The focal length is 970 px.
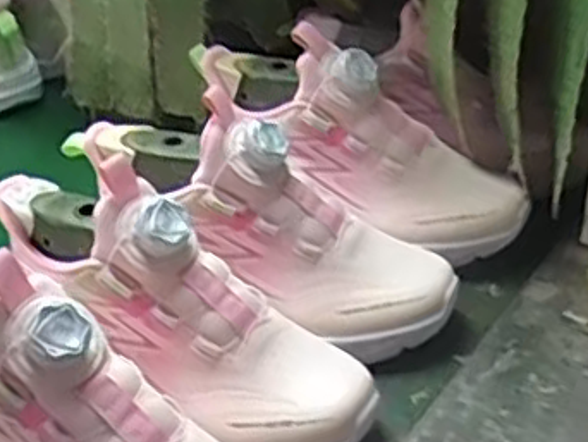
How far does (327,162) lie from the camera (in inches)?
24.82

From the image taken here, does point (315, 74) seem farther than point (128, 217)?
Yes

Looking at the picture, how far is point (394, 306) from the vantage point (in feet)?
1.810

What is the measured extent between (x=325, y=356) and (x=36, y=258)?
16.6 centimetres

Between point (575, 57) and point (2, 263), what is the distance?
0.323 m

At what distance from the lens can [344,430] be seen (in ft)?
1.590

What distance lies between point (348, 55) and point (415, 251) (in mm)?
132

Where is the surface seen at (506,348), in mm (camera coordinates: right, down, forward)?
(114, 69, 529)

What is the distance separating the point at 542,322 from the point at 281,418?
16.2 centimetres

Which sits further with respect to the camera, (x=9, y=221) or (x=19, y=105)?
(x=19, y=105)

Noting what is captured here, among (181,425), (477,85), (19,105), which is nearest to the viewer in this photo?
(181,425)

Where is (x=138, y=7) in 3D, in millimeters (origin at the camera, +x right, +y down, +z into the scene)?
(-113, -154, 699)

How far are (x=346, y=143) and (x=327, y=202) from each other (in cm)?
6.5

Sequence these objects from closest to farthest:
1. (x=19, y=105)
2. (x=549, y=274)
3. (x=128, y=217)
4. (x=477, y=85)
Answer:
(x=128, y=217), (x=549, y=274), (x=477, y=85), (x=19, y=105)

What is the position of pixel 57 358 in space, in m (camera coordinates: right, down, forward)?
(-0.103, 0.060, 0.419)

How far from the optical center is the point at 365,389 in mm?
498

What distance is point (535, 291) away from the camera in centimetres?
56.5

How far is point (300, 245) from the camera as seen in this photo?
1.833 ft

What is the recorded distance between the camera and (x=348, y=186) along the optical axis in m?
0.629

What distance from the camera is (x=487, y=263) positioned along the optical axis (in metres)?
0.614

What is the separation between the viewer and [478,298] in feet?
1.993

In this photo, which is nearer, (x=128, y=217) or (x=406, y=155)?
(x=128, y=217)
